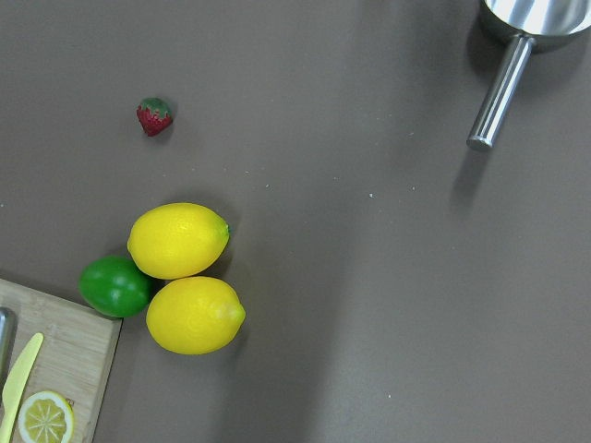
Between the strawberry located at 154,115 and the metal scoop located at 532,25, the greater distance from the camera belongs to the strawberry.
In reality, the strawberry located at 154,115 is 31 millimeters wide.
